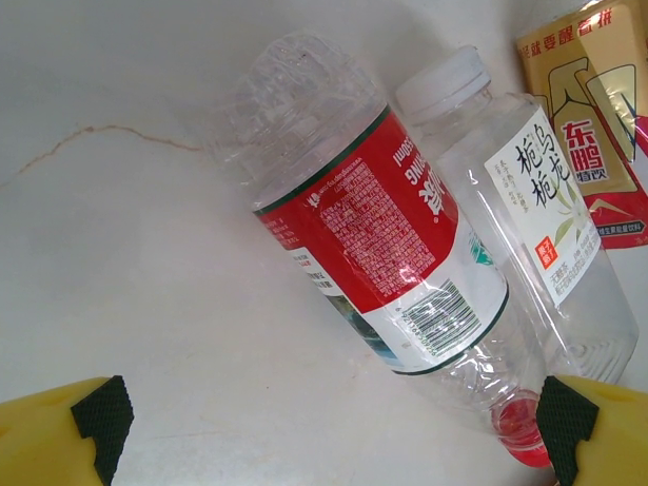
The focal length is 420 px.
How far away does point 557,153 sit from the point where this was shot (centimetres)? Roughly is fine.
I'd estimate 20 centimetres.
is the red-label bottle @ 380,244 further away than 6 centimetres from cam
Yes.
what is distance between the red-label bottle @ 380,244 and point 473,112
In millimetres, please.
The distance is about 87 millimetres.
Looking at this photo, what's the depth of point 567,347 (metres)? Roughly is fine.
It's 0.20 metres away.
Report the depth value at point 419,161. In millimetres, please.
Roughly 149 millimetres from the viewpoint.
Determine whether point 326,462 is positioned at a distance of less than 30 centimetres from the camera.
Yes.
